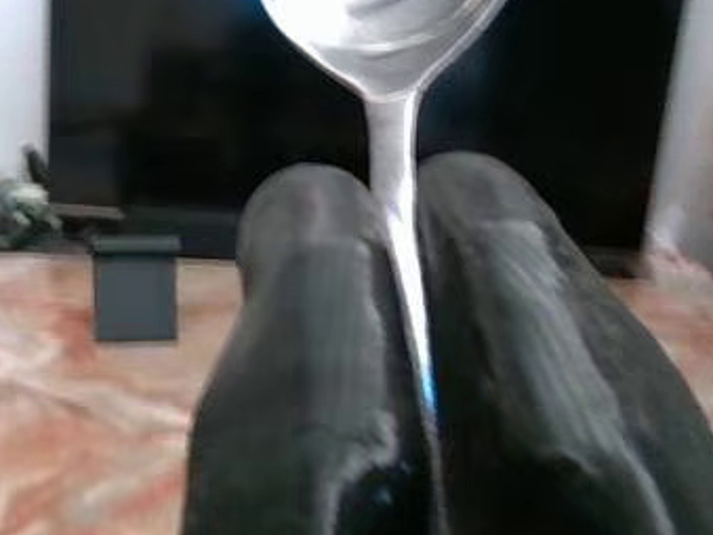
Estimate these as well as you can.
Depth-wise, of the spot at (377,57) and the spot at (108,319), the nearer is the spot at (377,57).
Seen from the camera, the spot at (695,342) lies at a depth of 813mm.
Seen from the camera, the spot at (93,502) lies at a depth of 448mm.
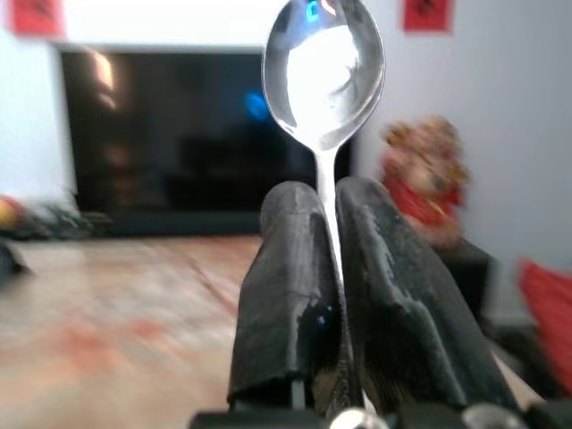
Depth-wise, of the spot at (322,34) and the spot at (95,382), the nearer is the spot at (322,34).
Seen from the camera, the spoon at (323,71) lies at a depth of 111mm.
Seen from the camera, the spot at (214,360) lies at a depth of 406mm.
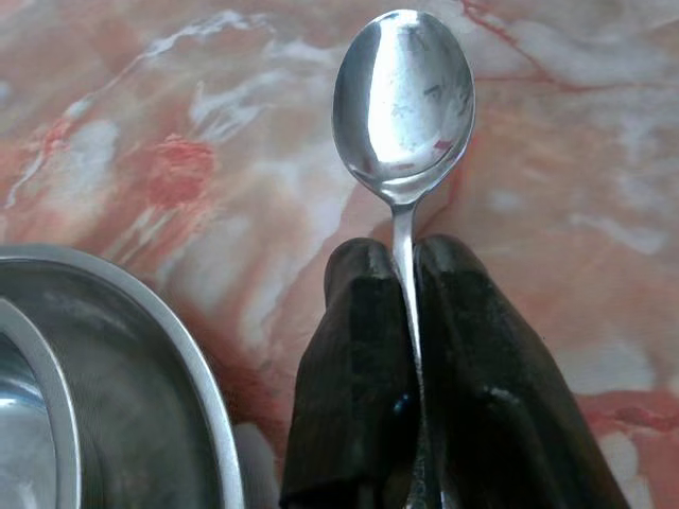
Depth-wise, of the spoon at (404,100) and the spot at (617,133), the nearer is the spoon at (404,100).
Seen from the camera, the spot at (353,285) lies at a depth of 73mm.
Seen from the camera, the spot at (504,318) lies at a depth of 64mm.
